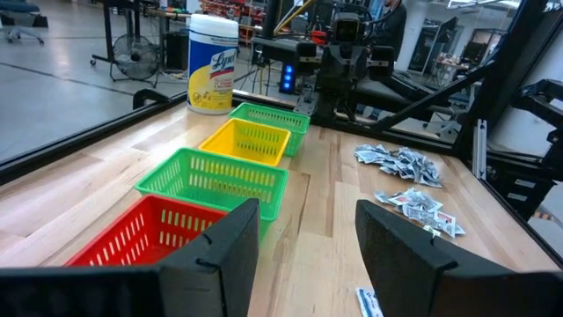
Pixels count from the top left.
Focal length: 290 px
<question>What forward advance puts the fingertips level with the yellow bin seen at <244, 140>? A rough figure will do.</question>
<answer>0.39 meters</answer>
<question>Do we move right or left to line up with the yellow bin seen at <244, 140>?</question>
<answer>Left</answer>
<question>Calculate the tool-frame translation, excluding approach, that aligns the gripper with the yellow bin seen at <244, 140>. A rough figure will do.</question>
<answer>Left 0.08 meters / down 0.08 meters</answer>
